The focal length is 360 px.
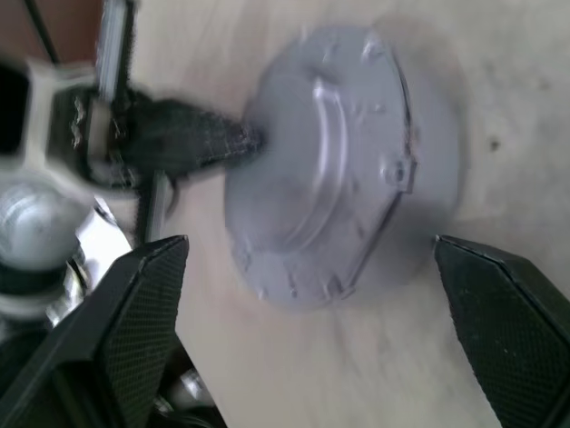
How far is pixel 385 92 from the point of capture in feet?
0.338

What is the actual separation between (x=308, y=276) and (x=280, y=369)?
0.099m

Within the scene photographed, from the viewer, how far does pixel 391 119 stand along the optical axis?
88 millimetres

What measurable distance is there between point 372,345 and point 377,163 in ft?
0.260

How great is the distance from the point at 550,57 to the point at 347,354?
120 millimetres

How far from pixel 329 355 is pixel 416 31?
13.0 cm

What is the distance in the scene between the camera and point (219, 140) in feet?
0.416

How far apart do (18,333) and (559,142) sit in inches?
14.75

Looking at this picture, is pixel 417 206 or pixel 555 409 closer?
pixel 555 409

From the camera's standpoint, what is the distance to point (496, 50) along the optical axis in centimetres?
10.4

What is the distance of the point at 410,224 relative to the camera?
0.095 metres

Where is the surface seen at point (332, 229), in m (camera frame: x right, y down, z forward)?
(0.013, 0.004, 0.100)

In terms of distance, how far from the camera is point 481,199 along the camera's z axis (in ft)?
0.347

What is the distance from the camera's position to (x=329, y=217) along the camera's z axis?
4.01 inches

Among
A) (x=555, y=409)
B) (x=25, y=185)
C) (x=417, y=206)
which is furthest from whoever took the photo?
(x=25, y=185)

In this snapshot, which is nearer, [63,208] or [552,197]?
[552,197]

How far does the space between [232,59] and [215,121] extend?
132mm

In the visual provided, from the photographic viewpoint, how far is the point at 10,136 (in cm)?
13.3

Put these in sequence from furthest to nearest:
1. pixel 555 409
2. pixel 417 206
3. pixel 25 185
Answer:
1. pixel 25 185
2. pixel 417 206
3. pixel 555 409

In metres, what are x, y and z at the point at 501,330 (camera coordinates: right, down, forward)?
(0.042, 0.023, 0.071)

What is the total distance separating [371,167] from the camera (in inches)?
3.64

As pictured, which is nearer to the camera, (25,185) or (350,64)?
(350,64)

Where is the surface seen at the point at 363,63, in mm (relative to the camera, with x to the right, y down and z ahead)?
(23, -45, 107)
